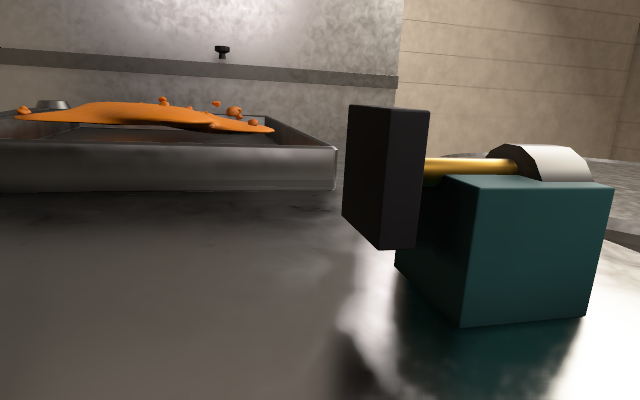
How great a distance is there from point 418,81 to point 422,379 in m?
4.412

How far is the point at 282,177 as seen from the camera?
2.358 ft

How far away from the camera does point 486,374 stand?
0.264 m

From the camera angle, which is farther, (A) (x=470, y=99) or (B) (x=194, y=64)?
(A) (x=470, y=99)

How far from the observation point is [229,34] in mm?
2914

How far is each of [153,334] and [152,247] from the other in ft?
0.566

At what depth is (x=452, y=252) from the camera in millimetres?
321

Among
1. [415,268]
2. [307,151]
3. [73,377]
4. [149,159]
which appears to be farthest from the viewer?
[307,151]

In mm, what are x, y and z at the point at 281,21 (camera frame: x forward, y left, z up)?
(2977, 275, 1276)

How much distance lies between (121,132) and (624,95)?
5.748 m

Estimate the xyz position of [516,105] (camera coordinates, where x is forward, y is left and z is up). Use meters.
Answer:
(4.703, -2.220, 1.068)

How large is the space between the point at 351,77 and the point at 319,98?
0.290 metres

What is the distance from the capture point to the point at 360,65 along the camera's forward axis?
3196mm

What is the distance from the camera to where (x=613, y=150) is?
516.3cm

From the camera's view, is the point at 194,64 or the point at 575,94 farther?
the point at 575,94

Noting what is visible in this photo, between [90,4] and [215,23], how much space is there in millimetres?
778

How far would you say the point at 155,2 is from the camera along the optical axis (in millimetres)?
2755

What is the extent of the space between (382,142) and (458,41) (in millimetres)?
4587

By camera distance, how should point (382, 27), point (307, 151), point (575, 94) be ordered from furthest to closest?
point (575, 94), point (382, 27), point (307, 151)

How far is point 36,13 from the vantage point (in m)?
2.610

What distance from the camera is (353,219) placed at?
1.137ft

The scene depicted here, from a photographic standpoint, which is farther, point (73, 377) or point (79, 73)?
point (79, 73)

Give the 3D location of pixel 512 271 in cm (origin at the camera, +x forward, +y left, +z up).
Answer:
(31.3, -14.5, -5.4)
